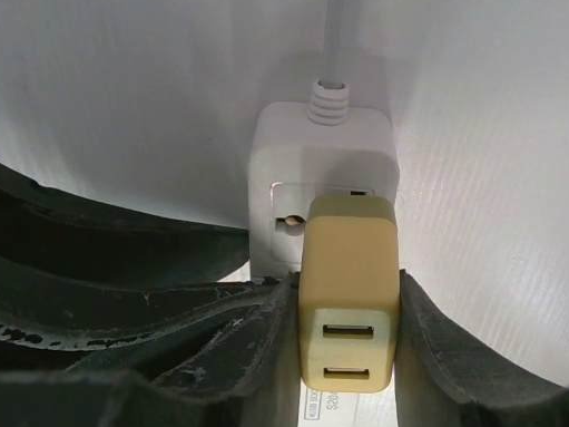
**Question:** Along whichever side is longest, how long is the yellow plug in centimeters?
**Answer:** 5.6

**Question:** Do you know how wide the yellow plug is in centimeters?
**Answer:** 2.5

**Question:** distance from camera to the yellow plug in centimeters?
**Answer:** 12.0

